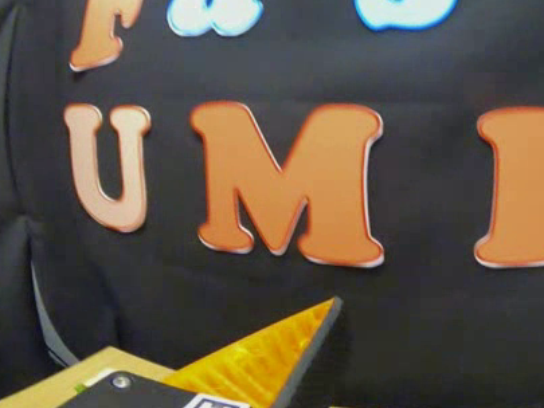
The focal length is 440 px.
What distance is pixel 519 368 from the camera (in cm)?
63.8

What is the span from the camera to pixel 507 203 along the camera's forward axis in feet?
1.756

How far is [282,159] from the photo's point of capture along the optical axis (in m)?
0.645

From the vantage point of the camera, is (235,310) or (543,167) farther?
(235,310)

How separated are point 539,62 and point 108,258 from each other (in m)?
0.925

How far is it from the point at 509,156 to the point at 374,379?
1.743 feet

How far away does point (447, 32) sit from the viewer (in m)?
0.510

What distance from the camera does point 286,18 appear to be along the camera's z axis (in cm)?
61.8

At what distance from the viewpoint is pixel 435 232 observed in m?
0.590

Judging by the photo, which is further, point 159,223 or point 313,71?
point 159,223

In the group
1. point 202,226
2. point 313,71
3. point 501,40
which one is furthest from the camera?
point 202,226

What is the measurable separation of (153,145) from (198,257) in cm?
23.0

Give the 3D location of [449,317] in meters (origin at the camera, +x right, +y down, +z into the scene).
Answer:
(0.264, 0.218, 0.637)

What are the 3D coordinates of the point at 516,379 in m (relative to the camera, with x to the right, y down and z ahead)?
(0.397, 0.397, 0.653)

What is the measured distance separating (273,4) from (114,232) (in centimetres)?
58.7

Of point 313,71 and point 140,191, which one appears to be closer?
point 313,71

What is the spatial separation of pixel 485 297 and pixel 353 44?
48.1cm

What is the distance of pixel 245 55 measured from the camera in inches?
25.73

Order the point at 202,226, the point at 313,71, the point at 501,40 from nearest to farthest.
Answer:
the point at 501,40 → the point at 313,71 → the point at 202,226

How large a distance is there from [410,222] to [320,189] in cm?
14.0

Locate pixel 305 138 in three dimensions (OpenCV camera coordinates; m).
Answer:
(0.048, -0.106, 0.620)

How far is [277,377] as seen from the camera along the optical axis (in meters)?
0.108

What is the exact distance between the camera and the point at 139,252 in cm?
84.7
